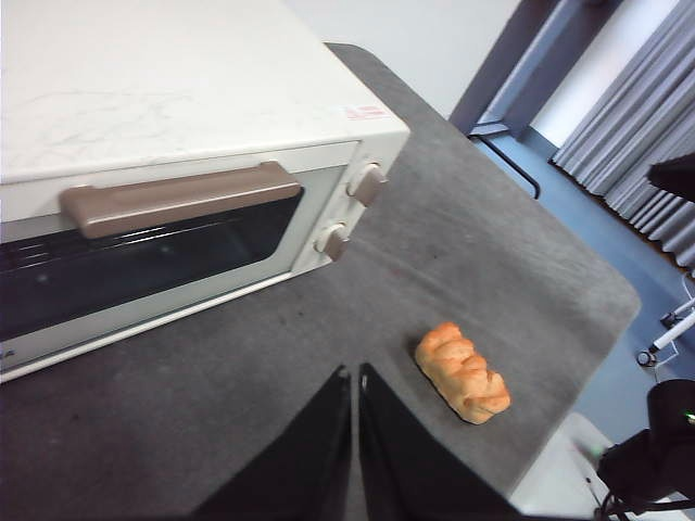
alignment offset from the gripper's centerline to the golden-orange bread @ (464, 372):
right: 11 cm, down: 20 cm
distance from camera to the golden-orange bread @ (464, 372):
49 cm
